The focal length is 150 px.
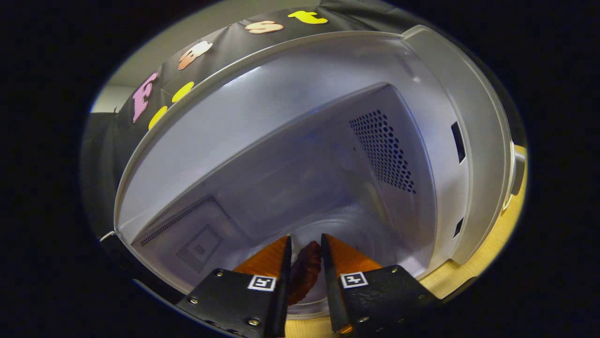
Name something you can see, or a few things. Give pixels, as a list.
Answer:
- glass turntable [356,230]
- food [303,272]
- open microwave [290,155]

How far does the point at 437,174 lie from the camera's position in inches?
2.20
